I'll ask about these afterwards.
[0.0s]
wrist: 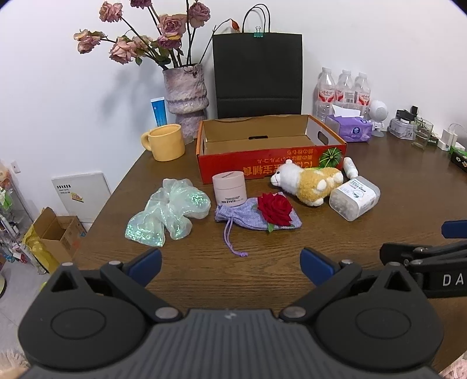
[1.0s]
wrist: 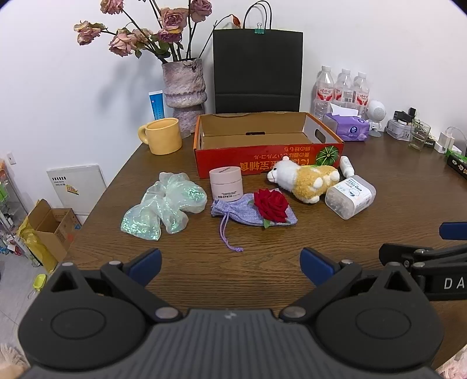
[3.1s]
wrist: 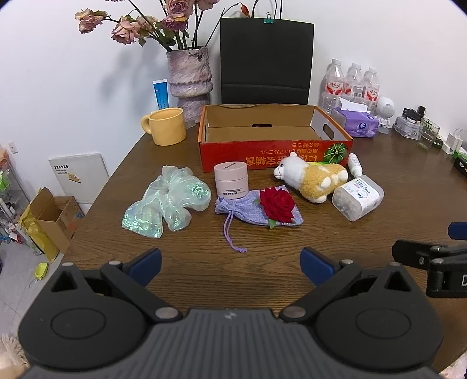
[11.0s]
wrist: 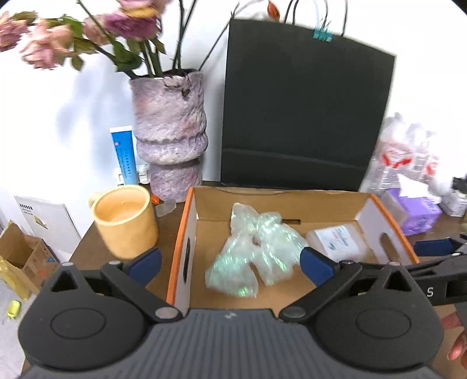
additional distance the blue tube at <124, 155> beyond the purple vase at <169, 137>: 59 mm
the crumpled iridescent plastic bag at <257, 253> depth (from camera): 274 mm
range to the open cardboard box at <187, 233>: 283 mm
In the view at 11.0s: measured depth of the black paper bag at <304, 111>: 288 mm
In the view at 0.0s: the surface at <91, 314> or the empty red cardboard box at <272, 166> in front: The surface at <91, 314>
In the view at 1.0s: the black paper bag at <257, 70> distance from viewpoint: 547 mm
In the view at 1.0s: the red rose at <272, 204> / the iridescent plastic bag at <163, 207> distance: 166 mm
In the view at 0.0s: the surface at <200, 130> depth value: 540 mm
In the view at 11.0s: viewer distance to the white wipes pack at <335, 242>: 291 mm
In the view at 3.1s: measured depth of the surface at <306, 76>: 527 mm
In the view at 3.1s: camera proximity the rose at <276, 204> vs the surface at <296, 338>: The surface at <296, 338>
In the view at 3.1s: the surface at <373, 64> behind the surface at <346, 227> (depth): 218 mm
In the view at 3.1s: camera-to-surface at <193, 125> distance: 650 mm
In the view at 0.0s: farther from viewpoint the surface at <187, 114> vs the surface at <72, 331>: The surface at <187, 114>
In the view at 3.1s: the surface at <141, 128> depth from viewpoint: 802 mm
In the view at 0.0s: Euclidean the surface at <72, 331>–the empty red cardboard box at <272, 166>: 445 mm
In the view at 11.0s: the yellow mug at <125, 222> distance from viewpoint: 268 mm
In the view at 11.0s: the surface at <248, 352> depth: 43 mm
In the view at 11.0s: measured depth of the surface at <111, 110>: 428 mm
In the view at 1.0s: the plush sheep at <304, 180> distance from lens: 362 mm
